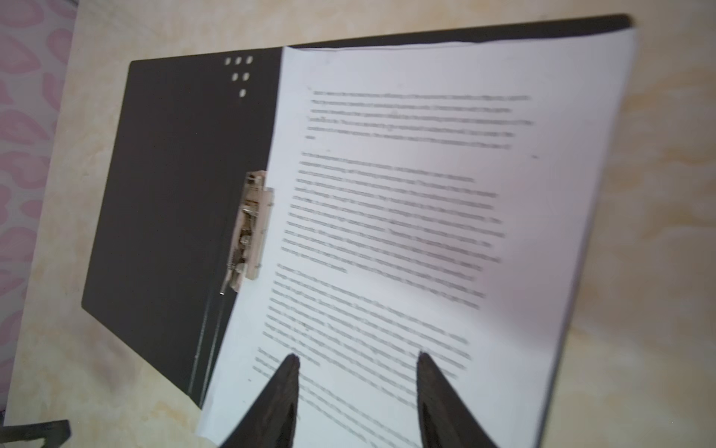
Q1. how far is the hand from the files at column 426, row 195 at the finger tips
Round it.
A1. 10cm.

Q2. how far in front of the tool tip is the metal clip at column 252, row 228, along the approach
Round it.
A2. 13cm from the fingertips.

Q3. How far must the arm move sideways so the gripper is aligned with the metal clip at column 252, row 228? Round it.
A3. Something like 9cm to the left.

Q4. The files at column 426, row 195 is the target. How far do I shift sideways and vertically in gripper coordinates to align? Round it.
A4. It's 5cm to the right and 3cm up in the gripper's frame.

